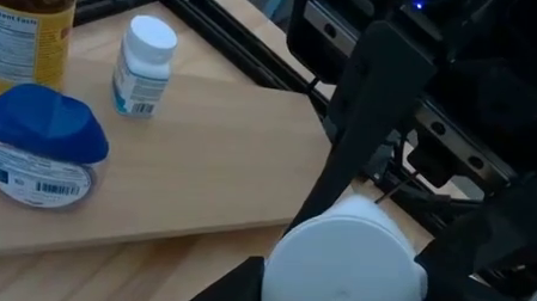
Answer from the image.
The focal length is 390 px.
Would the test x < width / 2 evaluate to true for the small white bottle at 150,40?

yes

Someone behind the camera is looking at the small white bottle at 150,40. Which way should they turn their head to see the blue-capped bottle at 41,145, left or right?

left

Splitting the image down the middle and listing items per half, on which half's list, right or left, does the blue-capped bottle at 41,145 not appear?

right

